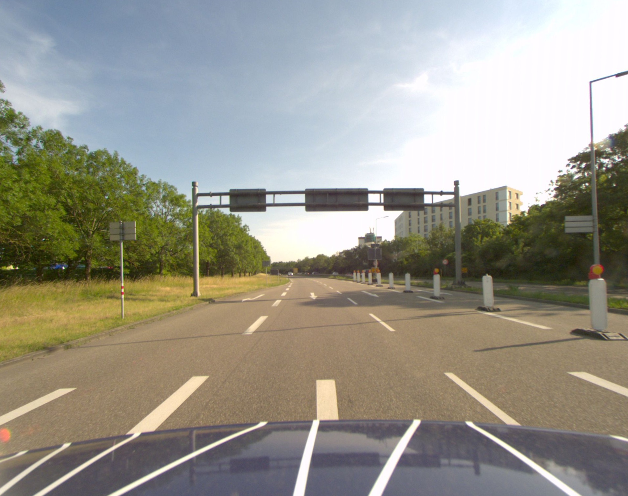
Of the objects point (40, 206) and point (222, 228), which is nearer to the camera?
point (40, 206)

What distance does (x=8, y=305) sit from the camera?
11.1 metres

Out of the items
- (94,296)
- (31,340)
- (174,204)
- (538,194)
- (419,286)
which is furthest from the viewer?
(538,194)

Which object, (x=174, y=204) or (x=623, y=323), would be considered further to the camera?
(x=174, y=204)

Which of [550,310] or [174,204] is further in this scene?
[174,204]

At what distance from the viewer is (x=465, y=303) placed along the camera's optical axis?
13.3 metres

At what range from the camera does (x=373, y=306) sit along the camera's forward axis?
509 inches

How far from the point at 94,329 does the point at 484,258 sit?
142ft

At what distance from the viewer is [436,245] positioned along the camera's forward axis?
50065 mm

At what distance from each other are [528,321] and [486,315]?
1345 mm

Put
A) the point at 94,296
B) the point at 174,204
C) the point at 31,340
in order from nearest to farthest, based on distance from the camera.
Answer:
1. the point at 31,340
2. the point at 94,296
3. the point at 174,204

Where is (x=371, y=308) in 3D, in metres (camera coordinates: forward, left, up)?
(12.32, -2.40, -2.56)

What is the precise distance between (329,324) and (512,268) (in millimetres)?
33299

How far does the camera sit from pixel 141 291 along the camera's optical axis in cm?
1941

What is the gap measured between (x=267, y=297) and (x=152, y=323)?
369 inches

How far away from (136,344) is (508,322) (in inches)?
393

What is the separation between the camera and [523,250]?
36420 mm

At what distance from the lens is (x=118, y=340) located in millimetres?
7794

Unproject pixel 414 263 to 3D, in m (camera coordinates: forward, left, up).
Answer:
(59.48, -20.06, -3.21)

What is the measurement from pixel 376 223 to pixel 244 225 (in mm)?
27412

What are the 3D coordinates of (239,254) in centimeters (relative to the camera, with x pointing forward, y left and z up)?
(4732, 1172, -108)

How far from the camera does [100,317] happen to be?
10818 millimetres

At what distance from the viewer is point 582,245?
96.8ft
